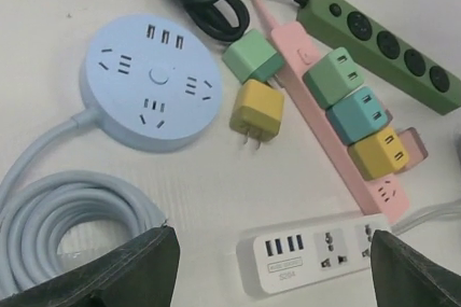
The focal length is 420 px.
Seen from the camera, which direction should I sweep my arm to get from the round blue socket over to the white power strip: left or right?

right

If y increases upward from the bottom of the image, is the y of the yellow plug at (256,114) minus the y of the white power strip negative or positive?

positive

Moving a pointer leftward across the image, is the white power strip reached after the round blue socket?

no

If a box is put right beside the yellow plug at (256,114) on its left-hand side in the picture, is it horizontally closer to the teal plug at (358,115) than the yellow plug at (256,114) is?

no

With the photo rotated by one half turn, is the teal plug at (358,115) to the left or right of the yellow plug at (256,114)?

left

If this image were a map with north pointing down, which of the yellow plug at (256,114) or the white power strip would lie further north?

the white power strip

